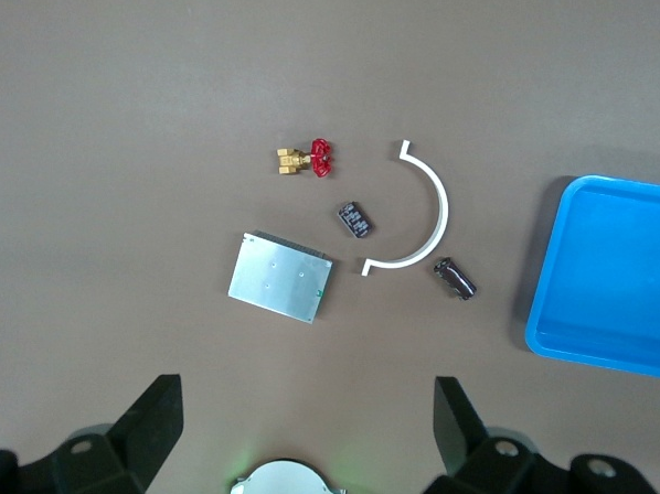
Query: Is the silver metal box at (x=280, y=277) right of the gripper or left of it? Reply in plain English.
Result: Left, I think.
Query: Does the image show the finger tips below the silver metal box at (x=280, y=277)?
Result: Yes.
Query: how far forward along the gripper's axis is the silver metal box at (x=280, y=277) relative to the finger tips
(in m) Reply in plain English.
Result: About 0.443 meters, forward only.
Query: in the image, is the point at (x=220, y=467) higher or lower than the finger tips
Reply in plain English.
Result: In the image, the point at (x=220, y=467) appears lower than the finger tips.
